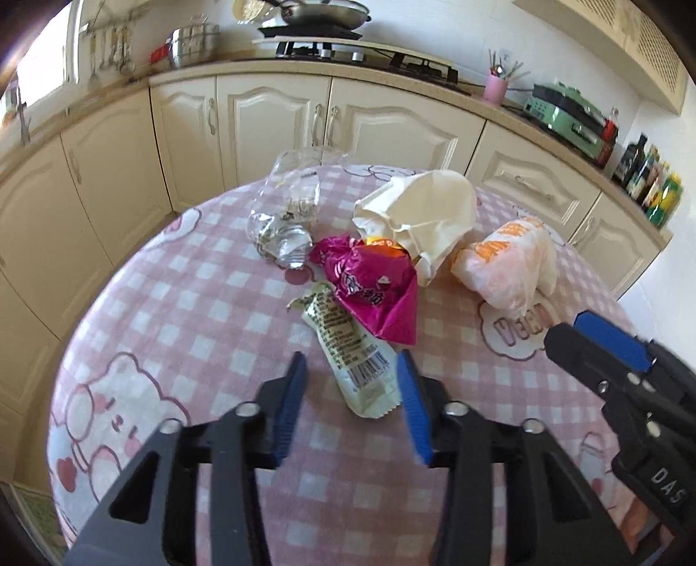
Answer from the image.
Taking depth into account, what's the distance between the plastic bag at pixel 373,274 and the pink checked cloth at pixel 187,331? That's roughly 4 in.
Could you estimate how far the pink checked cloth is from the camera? The camera is 5 in from the pink checked cloth.
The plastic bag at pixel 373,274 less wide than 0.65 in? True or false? false
